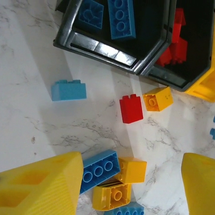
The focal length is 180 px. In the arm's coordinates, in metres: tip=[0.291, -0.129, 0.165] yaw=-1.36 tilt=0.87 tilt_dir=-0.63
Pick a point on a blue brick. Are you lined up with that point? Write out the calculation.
Blue brick: at (69, 89)
Where the gripper would land, going straight down: (49, 132)
Offset right in the picture ~ 0.011 m
Offset up in the picture ~ 0.050 m
Picture right, in the arm's axes = (cos(yaw), sin(yaw)) = (cos(-1.36), sin(-1.36)) = (0.209, -0.978)
Picture up, in the arm's axes = (-sin(yaw), cos(yaw)) = (0.978, 0.209)
Move = offset right * picture right + offset up * picture up = 0.011 * (0.209, -0.978) + 0.050 * (0.978, 0.209) = (0.051, 0.000) m
Target = tip + move = (0.291, -0.129) + (0.051, 0.000) = (0.342, -0.129) m
Distance to move = sqrt(0.051**2 + 0.000**2) = 0.051 m
Lined up (within 0.02 m)? 0.051 >= 0.02, so no
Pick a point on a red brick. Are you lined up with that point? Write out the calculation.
Red brick: at (131, 109)
Where the gripper would land, going straight down: (49, 132)
Offset right in the picture ~ 0.115 m
Offset up in the picture ~ 0.029 m
Picture right, in the arm's axes = (cos(yaw), sin(yaw)) = (cos(-1.36), sin(-1.36)) = (0.209, -0.978)
Picture up, in the arm's axes = (-sin(yaw), cos(yaw)) = (0.978, 0.209)
Move = offset right * picture right + offset up * picture up = 0.115 * (0.209, -0.978) + 0.029 * (0.978, 0.209) = (0.052, -0.106) m
Target = tip + move = (0.291, -0.129) + (0.052, -0.106) = (0.343, -0.235) m
Distance to move = sqrt(0.052**2 + (-0.106)**2) = 0.118 m
Lined up (within 0.02 m)? 0.118 >= 0.02, so no
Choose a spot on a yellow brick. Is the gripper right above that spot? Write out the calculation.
Yellow brick: at (158, 99)
Where the gripper would land, going straight down: (49, 132)
Offset right in the picture ~ 0.158 m
Offset up in the picture ~ 0.046 m
Picture right, in the arm's axes = (cos(yaw), sin(yaw)) = (cos(-1.36), sin(-1.36)) = (0.209, -0.978)
Picture up, in the arm's axes = (-sin(yaw), cos(yaw)) = (0.978, 0.209)
Move = offset right * picture right + offset up * picture up = 0.158 * (0.209, -0.978) + 0.046 * (0.978, 0.209) = (0.078, -0.145) m
Target = tip + move = (0.291, -0.129) + (0.078, -0.145) = (0.369, -0.274) m
Distance to move = sqrt(0.078**2 + (-0.145)**2) = 0.165 m
Lined up (within 0.02 m)? 0.165 >= 0.02, so no
